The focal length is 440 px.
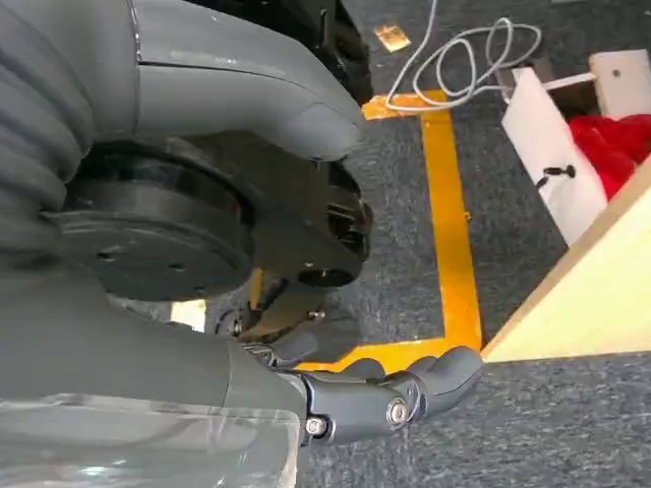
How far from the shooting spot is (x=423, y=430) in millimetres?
637

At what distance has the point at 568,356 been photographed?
0.653 m

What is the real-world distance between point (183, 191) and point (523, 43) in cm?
96.7

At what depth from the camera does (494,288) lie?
0.718 metres

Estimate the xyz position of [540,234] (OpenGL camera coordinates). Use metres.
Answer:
(0.384, 0.017, -0.754)

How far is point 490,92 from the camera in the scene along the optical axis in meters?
0.898

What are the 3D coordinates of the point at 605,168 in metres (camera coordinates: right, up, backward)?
(0.420, 0.114, -0.622)

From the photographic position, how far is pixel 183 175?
0.217m

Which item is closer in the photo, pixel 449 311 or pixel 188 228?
pixel 188 228

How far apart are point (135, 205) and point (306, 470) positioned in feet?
1.813

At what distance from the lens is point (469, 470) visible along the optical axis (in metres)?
0.605

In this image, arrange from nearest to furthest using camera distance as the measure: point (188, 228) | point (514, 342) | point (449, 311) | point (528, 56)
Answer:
point (188, 228), point (514, 342), point (449, 311), point (528, 56)

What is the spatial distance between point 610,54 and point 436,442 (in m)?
0.711

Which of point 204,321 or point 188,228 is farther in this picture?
point 204,321

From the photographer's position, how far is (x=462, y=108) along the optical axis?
34.75 inches

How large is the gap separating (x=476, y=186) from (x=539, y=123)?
15.3cm

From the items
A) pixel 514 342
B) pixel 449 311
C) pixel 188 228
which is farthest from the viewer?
pixel 449 311

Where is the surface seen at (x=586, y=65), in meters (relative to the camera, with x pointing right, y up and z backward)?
(0.558, 0.383, -0.891)

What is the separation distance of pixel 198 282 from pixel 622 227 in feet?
0.814

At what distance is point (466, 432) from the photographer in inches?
24.74

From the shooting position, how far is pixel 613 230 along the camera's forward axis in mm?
250

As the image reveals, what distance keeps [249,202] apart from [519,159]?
2.357 ft

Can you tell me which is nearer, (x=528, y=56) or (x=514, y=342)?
(x=514, y=342)
